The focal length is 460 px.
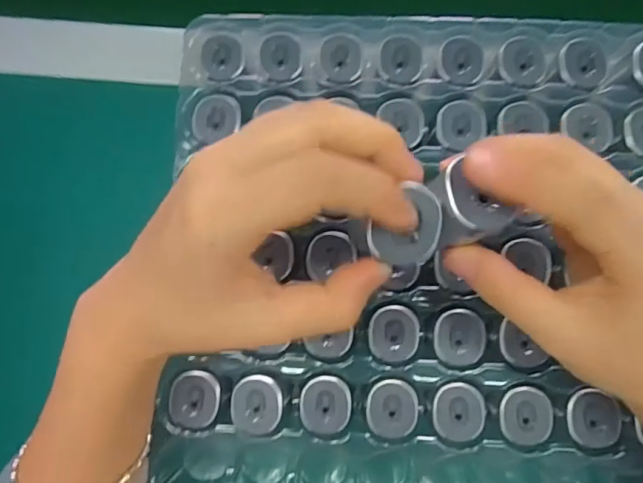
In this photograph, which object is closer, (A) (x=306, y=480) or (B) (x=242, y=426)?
(B) (x=242, y=426)

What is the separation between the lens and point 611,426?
245 mm

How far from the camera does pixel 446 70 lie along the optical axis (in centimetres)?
27.1

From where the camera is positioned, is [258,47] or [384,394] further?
[258,47]

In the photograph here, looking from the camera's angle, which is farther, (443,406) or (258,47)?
(258,47)

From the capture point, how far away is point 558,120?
0.27 meters

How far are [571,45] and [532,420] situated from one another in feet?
0.70

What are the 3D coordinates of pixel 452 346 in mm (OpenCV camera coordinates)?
(71, 57, 253)

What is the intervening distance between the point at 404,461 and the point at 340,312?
16.0 centimetres

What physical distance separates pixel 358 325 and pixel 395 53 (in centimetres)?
15.9

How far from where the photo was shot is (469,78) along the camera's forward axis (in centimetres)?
27.1

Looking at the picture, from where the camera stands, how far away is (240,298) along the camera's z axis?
160 millimetres

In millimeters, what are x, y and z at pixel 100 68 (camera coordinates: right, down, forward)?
(-213, -167, 449)

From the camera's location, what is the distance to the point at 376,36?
0.27 meters

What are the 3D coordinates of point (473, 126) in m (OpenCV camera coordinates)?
(0.087, -0.066, 0.267)

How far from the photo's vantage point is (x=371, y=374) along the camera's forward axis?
25.0 cm

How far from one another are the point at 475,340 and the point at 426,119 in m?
0.13

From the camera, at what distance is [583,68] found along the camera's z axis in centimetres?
27.1

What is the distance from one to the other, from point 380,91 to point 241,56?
8.5 cm

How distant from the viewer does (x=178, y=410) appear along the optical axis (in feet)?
0.83

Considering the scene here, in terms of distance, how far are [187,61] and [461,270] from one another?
198 mm
